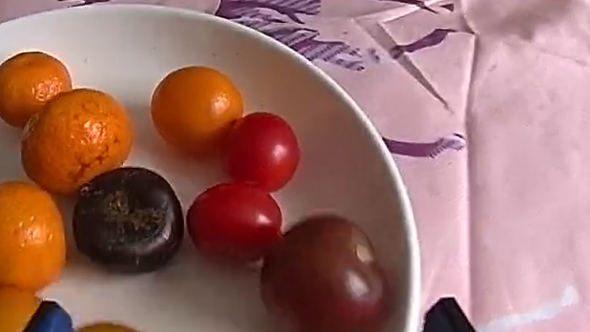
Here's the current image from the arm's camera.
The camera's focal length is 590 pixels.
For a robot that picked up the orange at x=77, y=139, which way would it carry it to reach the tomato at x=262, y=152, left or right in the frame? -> Right.
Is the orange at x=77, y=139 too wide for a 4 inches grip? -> No.
